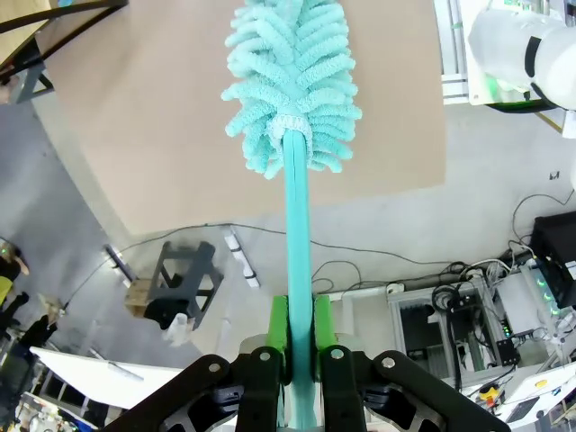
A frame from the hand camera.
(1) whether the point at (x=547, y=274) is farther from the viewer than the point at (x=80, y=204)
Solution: Nope
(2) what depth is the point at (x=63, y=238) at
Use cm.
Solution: 199cm
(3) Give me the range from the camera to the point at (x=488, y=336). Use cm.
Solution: 149cm
